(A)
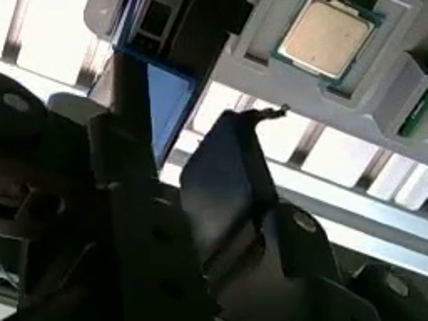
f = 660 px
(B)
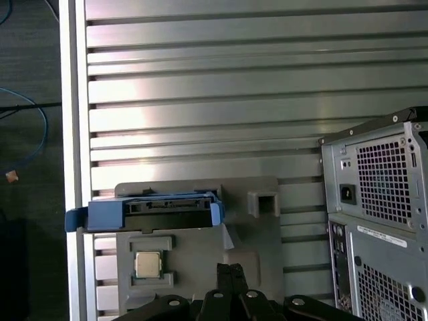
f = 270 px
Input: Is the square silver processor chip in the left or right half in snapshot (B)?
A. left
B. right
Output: A. left
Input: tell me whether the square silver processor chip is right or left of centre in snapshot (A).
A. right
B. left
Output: A. right
